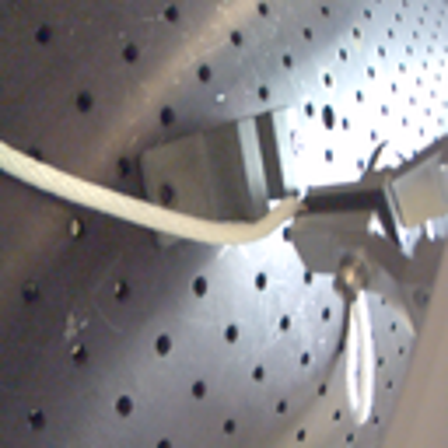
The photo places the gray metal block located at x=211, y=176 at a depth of 14.7 centimeters.
